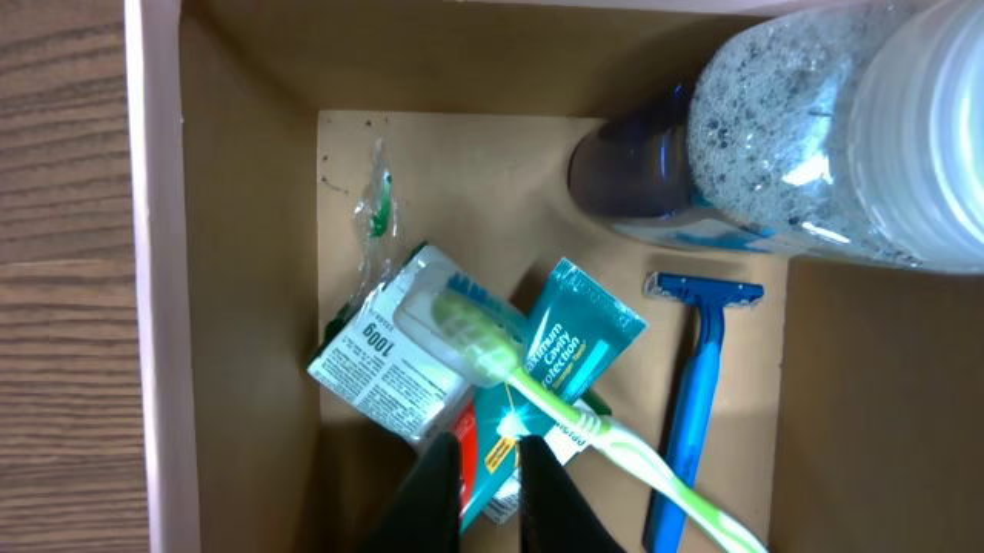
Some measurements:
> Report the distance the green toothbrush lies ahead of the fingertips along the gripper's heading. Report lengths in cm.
around 4.6 cm
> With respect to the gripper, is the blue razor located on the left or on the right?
right
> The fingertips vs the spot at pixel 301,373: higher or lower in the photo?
lower
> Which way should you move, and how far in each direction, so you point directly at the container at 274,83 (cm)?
left: 5.8 cm, then up: 6.0 cm
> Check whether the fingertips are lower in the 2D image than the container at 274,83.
yes
